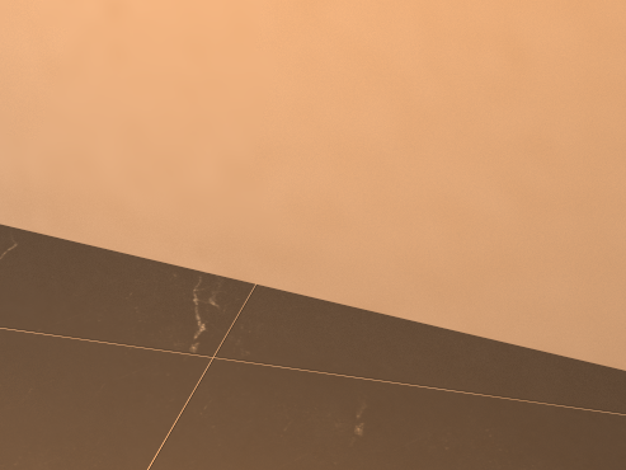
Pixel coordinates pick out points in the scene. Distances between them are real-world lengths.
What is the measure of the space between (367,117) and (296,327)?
0.58 m

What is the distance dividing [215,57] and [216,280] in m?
0.65

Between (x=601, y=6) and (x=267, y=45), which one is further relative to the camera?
(x=267, y=45)

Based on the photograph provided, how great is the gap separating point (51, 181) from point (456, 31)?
53.3 inches

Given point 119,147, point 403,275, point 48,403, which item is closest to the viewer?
point 48,403

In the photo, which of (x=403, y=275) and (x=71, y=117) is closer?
(x=403, y=275)

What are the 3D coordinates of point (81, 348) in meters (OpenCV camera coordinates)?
(-0.58, 0.29, 2.82)

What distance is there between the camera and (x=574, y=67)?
235 centimetres

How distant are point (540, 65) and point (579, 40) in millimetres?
100

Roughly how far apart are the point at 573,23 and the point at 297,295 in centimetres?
106

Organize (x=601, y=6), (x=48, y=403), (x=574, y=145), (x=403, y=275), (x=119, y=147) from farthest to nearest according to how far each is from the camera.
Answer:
1. (x=119, y=147)
2. (x=403, y=275)
3. (x=48, y=403)
4. (x=574, y=145)
5. (x=601, y=6)

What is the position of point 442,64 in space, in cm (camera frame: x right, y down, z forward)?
(28, -37, 247)

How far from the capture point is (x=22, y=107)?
10.2 ft

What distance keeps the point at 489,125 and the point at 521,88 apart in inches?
4.6

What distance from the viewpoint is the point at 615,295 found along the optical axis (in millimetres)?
2562

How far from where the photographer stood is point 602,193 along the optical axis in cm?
246

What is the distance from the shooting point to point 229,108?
2.79m

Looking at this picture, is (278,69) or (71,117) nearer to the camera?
(278,69)

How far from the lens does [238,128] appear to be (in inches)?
111

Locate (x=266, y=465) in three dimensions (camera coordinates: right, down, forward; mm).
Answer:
(-101, 490, 2418)

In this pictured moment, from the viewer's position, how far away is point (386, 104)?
102 inches

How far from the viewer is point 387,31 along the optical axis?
2.49 meters

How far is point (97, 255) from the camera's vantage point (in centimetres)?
321
